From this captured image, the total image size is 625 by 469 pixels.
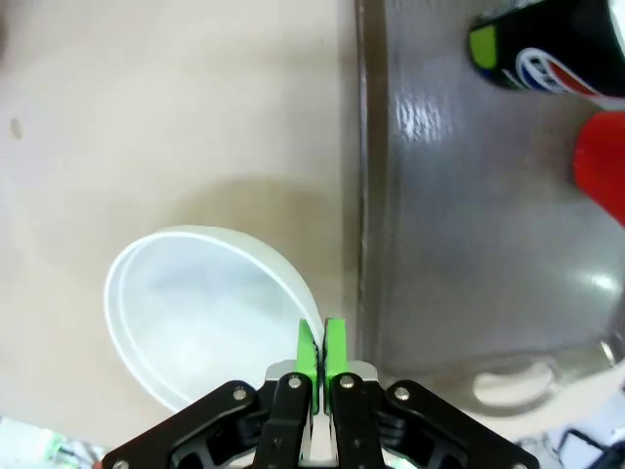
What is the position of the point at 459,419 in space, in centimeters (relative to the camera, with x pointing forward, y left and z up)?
(8.7, -4.0, -5.0)

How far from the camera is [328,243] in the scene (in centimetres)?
21.4

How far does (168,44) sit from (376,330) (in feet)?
0.728

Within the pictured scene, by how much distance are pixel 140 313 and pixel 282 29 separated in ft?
0.560

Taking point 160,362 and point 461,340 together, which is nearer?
point 160,362

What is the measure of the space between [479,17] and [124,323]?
0.260 metres

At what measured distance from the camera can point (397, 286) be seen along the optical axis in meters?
0.224

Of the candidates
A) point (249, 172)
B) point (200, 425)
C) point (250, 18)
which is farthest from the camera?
point (249, 172)

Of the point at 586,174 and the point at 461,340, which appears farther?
the point at 461,340

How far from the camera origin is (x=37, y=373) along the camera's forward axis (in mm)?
271

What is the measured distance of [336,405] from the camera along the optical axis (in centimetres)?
9.3

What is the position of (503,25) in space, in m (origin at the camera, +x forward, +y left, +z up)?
(0.119, -0.081, 0.094)

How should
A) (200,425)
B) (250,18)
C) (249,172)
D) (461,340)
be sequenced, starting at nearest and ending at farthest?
(200,425) < (250,18) < (249,172) < (461,340)

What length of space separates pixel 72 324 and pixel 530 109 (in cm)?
36.9

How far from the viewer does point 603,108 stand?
16.9 cm

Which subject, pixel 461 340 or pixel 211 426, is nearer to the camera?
pixel 211 426

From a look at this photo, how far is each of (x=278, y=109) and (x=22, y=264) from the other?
0.241m

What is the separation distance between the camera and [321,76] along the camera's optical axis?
173mm

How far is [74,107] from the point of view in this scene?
0.173 metres

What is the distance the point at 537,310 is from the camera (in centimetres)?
23.6

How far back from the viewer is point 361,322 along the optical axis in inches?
8.30

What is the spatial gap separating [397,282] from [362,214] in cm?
5.3

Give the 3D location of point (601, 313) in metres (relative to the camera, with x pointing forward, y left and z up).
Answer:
(0.242, -0.255, -0.064)
